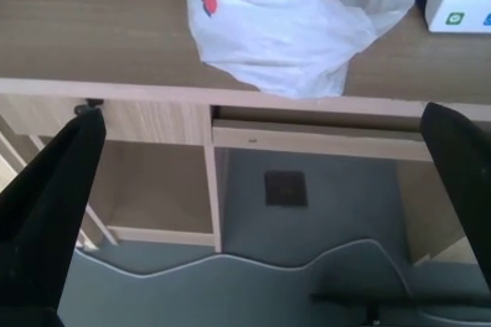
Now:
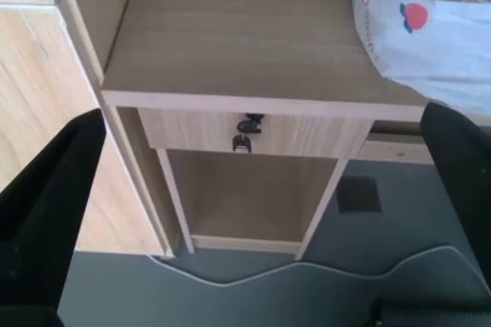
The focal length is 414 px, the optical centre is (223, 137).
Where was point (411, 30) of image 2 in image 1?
[209, 14]
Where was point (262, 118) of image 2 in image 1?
[102, 103]
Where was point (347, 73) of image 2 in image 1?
[173, 58]
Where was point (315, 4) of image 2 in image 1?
out of view
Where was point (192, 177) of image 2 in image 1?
[107, 169]
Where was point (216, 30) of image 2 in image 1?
[60, 18]
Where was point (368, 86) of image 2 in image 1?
[190, 70]
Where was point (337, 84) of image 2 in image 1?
[160, 69]
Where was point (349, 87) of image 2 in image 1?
[170, 71]
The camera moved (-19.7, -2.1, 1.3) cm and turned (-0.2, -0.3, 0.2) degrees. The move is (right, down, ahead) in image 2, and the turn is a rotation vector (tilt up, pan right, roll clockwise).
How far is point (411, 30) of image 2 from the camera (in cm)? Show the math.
In image 1: (209, 14)
Lens distortion: small
With the camera's turn undone = (209, 14) rotated by (0.2, 0.3, -0.2) degrees = (211, 12)
Shift in x = 211 − 411 = -200 px
Pixels from centre = 211 − 223 = -12 px
Depth = (focal length × move right − pixels from centre × move ahead) ÷ shift = (414 × (-19.7) − (-12) × 1.3) ÷ (-200) = (-8155.8 − (-15.6)) ÷ (-200) = -8140.2 ÷ (-200) = 40.7 cm
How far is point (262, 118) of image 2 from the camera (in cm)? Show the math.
In image 1: (102, 103)
Lens distortion: small
With the camera's turn undone = (102, 103) rotated by (0.2, 0.3, -0.2) degrees = (104, 102)
Shift in x = 104 − 262 = -158 px
Pixels from centre = 104 − 223 = -119 px
Depth = (focal length × move right − pixels from centre × move ahead) ÷ shift = (414 × (-19.7) − (-119) × 1.3) ÷ (-158) = (-8155.8 − (-154.7)) ÷ (-158) = -8001.1 ÷ (-158) = 50.6 cm
